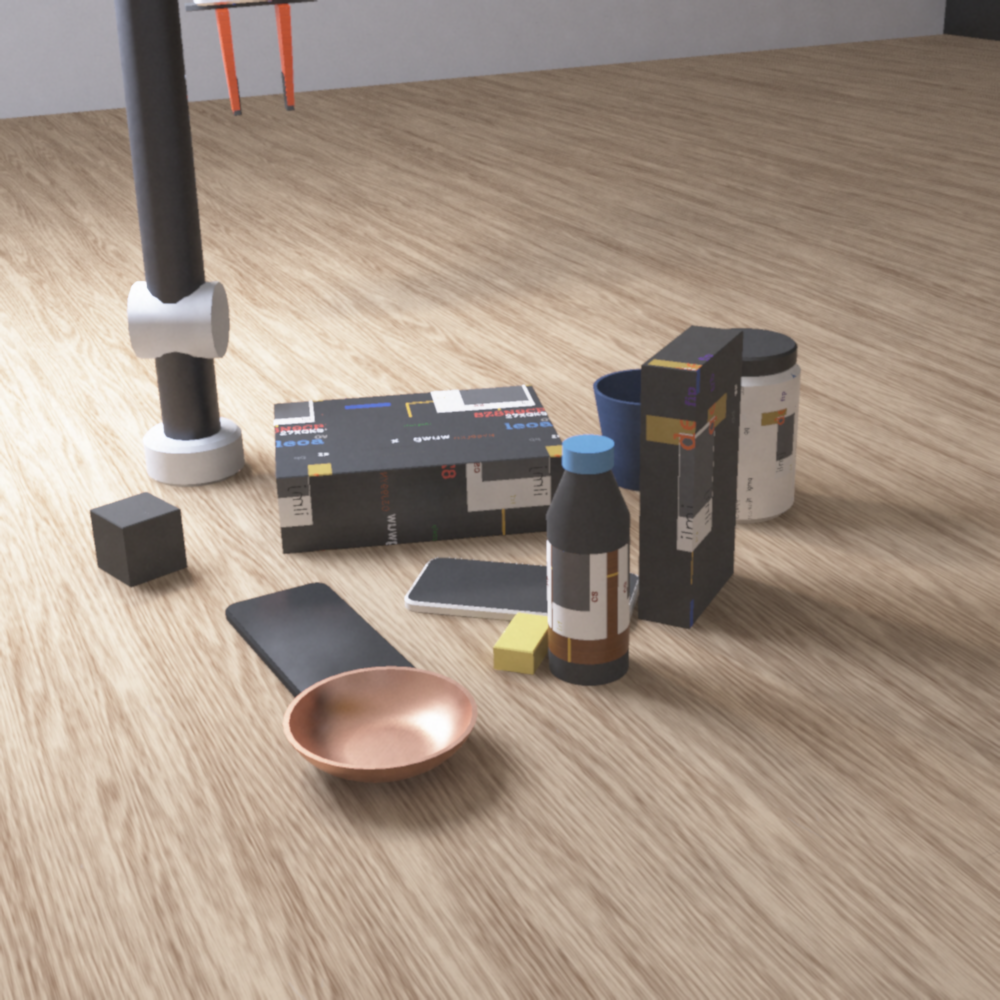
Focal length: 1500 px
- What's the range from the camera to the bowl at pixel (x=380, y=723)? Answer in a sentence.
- The distance between the lens and the bowl at pixel (x=380, y=723) is 86.3 cm.
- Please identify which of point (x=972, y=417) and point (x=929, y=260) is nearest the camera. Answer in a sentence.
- Of point (x=972, y=417) and point (x=929, y=260), nearest the camera position is point (x=972, y=417).
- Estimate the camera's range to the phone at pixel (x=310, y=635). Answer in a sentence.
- The camera is separated from the phone at pixel (x=310, y=635) by 95.4 cm.
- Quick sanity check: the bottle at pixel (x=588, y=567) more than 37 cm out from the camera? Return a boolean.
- True
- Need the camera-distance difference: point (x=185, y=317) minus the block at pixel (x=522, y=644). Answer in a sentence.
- Relative to the block at pixel (x=522, y=644), point (x=185, y=317) is further back by 24.2 cm.
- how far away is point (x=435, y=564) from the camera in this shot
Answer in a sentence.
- The camera sees point (x=435, y=564) at a depth of 104.6 cm.
